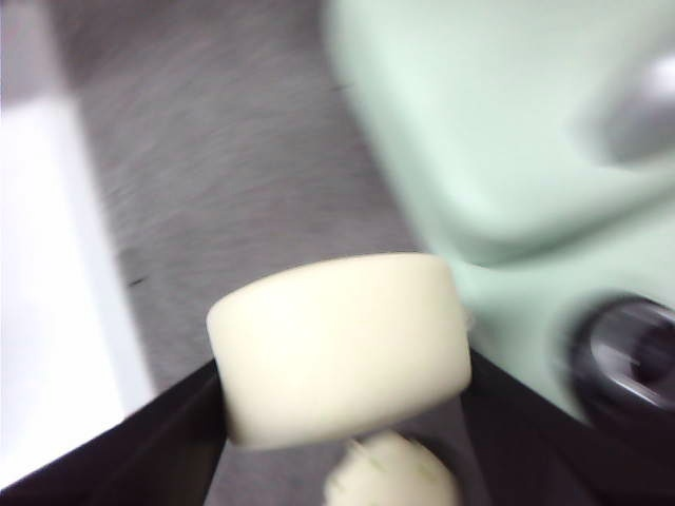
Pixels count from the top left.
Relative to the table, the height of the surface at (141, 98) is 0.0 in.
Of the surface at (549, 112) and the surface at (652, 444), the surface at (549, 112) is higher.
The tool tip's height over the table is 4.4 in.
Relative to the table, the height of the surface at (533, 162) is 3.5 in.
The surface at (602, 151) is 3.6 in above the table.
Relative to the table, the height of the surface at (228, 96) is 0.0 in.
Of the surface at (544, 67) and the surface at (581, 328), the surface at (581, 328) is lower.
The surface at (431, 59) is 3.5 in above the table.
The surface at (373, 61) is 3.3 in above the table.
